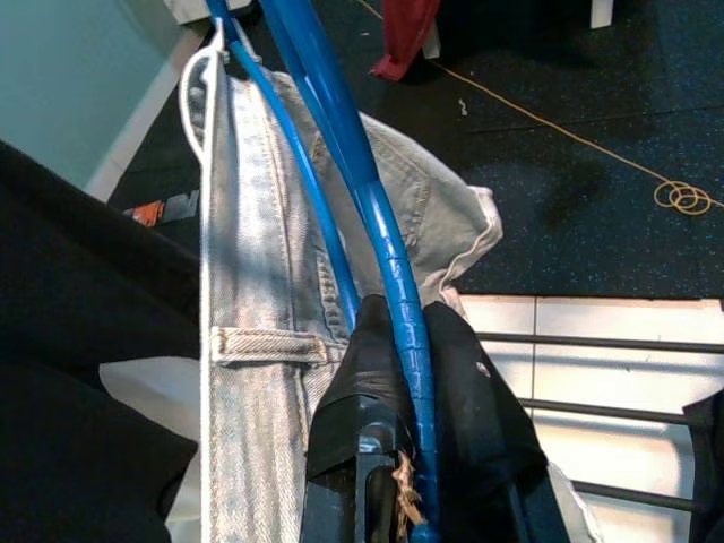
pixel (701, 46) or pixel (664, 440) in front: pixel (664, 440)
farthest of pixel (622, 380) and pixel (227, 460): pixel (622, 380)
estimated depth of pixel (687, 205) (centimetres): 88.3
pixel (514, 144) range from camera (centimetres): 108.9
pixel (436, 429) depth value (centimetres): 6.6
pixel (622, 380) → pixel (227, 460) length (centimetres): 85.7
